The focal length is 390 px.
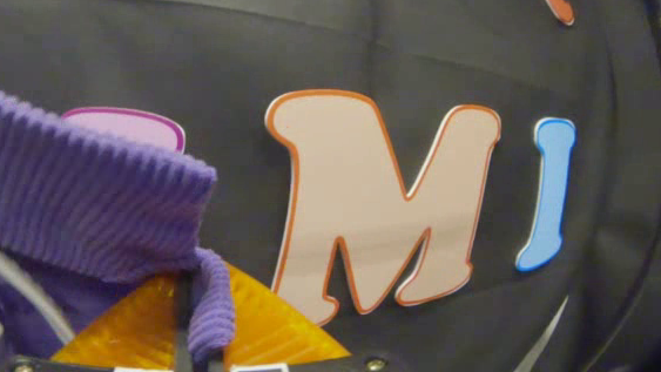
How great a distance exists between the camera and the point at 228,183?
0.333 metres

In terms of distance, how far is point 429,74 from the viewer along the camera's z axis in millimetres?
438

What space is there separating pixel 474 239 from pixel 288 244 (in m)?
0.281

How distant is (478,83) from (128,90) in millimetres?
443

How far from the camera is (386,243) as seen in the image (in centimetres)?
41.4

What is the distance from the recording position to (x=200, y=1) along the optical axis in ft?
1.013

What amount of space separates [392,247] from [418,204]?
59 mm

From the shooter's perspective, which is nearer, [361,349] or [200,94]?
[200,94]

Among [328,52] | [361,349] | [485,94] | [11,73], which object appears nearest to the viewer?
[11,73]

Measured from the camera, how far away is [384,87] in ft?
1.323

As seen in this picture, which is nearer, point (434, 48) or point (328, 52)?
point (328, 52)

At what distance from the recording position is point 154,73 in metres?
0.296

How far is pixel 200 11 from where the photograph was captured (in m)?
0.309

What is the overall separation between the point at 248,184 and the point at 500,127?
0.373 meters

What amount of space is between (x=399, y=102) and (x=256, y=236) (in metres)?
0.224

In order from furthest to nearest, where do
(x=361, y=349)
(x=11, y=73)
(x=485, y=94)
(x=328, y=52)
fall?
(x=485, y=94) > (x=361, y=349) > (x=328, y=52) > (x=11, y=73)

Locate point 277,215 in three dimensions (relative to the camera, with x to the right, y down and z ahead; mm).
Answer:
(-48, 31, 354)

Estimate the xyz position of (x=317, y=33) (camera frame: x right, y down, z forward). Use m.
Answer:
(-0.006, -0.178, 0.366)

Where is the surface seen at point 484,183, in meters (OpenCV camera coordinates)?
(0.213, 0.007, 0.488)

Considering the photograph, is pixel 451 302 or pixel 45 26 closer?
pixel 45 26

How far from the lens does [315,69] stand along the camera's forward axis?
363mm

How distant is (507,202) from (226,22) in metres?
0.476

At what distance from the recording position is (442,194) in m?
0.445
